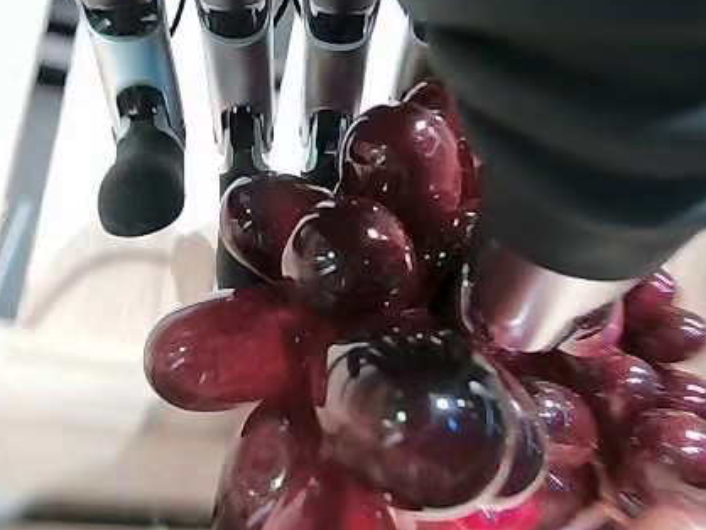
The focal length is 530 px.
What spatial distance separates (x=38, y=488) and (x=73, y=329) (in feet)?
0.218

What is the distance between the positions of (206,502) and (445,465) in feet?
0.292

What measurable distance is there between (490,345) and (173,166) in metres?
0.073

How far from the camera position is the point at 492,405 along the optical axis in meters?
0.076

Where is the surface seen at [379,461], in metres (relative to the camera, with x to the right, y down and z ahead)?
(0.003, 0.026, 0.071)

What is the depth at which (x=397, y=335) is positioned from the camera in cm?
8.2

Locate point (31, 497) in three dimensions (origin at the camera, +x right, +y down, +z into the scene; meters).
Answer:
(-0.074, 0.054, 0.116)

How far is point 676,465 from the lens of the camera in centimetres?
11.8

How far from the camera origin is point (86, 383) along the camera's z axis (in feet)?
0.545

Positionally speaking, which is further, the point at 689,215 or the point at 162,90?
the point at 162,90

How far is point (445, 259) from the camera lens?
10.7cm

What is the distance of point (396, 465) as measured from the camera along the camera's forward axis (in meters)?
0.070

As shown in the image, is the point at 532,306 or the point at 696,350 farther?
the point at 696,350

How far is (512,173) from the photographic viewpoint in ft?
0.215

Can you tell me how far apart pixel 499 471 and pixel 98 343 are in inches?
5.85

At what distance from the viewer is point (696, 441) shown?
12.6cm

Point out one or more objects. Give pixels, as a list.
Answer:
- grapes (397, 389)

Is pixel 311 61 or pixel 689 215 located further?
pixel 311 61
